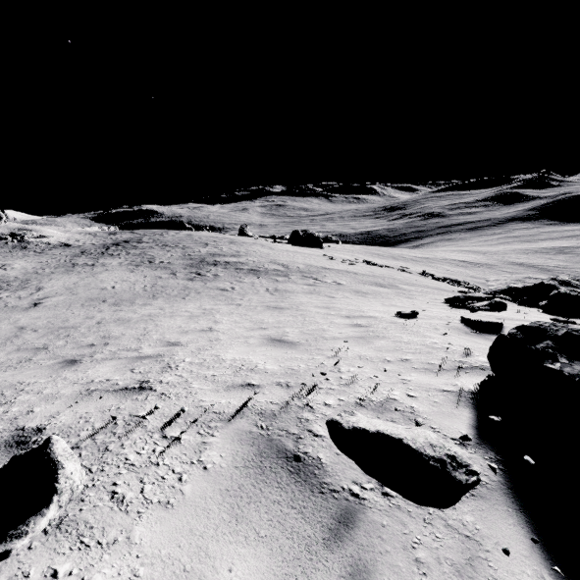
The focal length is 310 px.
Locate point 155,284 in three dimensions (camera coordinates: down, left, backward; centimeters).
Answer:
(-31, 748, -1741)

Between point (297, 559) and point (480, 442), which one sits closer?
point (297, 559)

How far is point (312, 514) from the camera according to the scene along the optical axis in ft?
5.90

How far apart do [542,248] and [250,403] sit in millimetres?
86442

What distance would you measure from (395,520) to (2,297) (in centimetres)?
2105

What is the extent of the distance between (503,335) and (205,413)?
10.3 ft

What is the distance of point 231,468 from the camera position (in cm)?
215

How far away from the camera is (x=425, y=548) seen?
1.61m

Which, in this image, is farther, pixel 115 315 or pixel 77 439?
pixel 115 315

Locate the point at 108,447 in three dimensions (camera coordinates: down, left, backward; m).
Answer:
(1.18, 1.36, -2.34)

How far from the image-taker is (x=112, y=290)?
53.5ft

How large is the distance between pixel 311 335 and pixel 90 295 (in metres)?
13.2

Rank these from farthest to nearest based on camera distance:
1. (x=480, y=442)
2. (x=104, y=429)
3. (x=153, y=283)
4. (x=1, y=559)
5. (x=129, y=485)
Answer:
(x=153, y=283) → (x=104, y=429) → (x=480, y=442) → (x=129, y=485) → (x=1, y=559)

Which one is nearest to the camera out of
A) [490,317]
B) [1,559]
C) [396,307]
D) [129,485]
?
[1,559]

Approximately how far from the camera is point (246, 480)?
6.72 ft

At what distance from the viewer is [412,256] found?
53.2m

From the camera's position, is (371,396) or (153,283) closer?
(371,396)

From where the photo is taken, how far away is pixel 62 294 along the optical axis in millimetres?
15628

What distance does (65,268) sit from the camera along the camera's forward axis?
25.9 m

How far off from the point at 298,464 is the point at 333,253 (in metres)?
41.0

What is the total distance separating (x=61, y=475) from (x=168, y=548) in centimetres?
79

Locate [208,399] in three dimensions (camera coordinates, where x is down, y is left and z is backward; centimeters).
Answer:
(108, 80, -307)

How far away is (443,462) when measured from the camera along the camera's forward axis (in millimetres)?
1498
